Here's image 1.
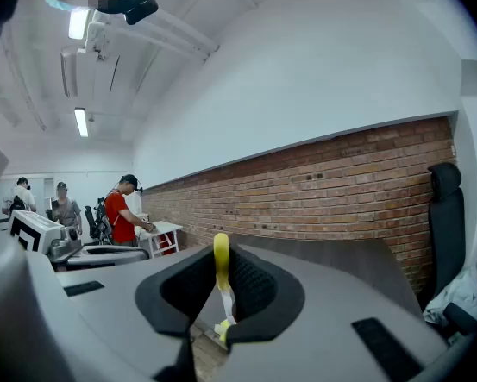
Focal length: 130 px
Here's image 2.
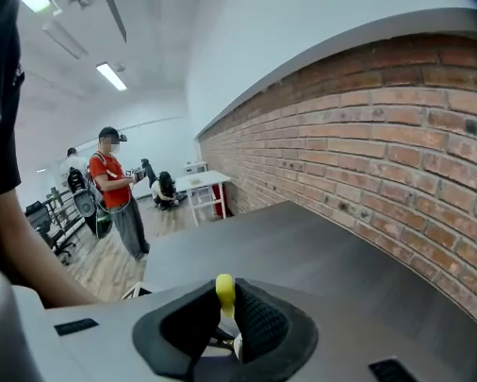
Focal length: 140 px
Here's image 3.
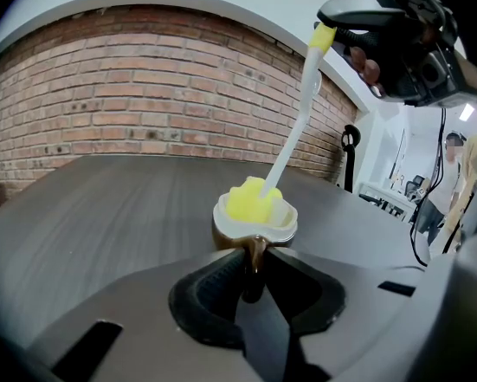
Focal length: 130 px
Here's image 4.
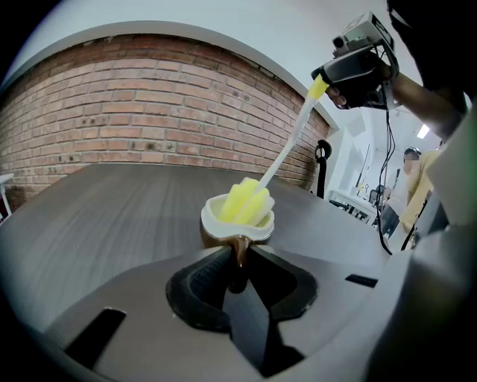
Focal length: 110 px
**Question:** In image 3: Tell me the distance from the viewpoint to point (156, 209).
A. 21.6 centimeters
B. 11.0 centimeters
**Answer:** A

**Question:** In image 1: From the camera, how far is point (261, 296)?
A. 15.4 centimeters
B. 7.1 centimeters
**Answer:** B

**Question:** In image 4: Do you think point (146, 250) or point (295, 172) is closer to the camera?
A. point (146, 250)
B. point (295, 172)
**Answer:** A

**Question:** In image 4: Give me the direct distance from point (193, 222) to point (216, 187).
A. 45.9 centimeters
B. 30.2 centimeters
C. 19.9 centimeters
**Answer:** C

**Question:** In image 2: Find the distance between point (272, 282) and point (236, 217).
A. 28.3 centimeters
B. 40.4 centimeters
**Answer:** B

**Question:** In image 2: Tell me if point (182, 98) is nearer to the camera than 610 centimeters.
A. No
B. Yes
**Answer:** B

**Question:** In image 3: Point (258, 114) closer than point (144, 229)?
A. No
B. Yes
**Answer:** A

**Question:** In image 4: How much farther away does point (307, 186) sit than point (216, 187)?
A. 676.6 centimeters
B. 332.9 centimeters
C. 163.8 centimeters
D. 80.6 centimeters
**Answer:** D

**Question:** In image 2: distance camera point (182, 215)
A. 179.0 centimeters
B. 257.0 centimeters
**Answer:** B

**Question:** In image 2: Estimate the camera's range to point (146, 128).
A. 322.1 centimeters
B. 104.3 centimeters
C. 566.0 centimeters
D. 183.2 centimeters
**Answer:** A

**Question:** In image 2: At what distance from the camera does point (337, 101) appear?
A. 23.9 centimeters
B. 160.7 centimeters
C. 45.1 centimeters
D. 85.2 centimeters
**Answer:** C

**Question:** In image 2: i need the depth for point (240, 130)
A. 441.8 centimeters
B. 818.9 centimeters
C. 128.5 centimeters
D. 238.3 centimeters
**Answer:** C

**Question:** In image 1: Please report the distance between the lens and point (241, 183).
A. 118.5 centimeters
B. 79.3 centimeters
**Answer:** A

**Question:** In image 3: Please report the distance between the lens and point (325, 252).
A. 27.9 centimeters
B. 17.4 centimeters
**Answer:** B

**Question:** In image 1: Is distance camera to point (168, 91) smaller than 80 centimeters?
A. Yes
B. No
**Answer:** B

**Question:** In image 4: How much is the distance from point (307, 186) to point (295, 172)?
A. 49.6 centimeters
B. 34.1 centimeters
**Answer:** B

